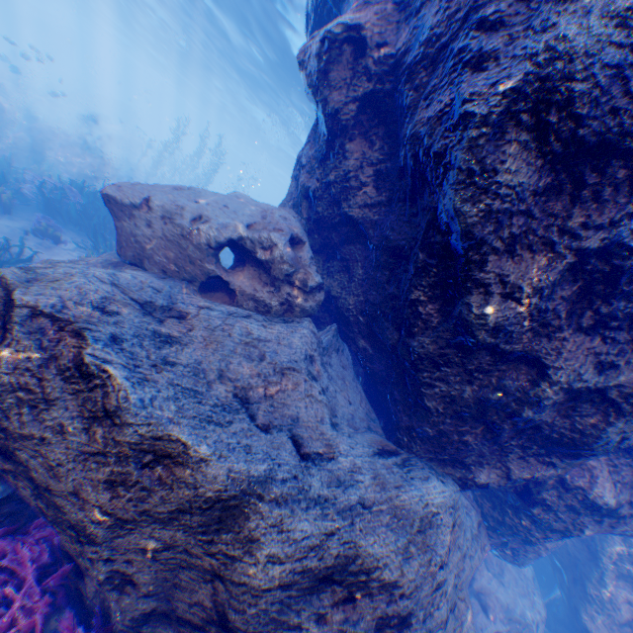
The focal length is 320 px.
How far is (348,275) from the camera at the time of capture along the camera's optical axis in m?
5.61

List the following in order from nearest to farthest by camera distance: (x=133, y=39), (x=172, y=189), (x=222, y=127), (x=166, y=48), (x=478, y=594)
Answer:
(x=172, y=189) < (x=478, y=594) < (x=166, y=48) < (x=133, y=39) < (x=222, y=127)

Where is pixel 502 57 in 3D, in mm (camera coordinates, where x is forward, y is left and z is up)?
(2500, -1473, 2043)

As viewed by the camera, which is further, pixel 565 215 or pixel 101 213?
pixel 101 213

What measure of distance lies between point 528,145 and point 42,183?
1527cm

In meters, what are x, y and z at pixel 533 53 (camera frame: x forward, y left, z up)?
(2.34, -1.61, 1.94)

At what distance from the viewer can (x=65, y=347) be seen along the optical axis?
9.83 ft

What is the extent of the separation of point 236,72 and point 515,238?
30.2 meters

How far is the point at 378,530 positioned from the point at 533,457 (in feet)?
8.06

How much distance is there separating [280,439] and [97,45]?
4044 inches

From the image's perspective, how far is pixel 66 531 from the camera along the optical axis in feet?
10.2

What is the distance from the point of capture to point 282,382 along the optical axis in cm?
428

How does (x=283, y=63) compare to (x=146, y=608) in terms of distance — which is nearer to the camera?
(x=146, y=608)

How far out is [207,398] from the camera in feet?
11.3

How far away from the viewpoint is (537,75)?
232cm

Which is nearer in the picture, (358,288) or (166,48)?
(358,288)

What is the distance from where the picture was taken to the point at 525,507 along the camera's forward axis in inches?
219

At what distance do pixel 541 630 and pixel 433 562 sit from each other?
8.64m

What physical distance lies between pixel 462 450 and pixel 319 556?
7.86 ft

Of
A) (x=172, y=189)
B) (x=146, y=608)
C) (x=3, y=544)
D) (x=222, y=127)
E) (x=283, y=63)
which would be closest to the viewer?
(x=146, y=608)

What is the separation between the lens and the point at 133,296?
13.5ft

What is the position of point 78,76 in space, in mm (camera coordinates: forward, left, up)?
(51594, 38776, 39098)

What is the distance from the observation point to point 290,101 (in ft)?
75.2
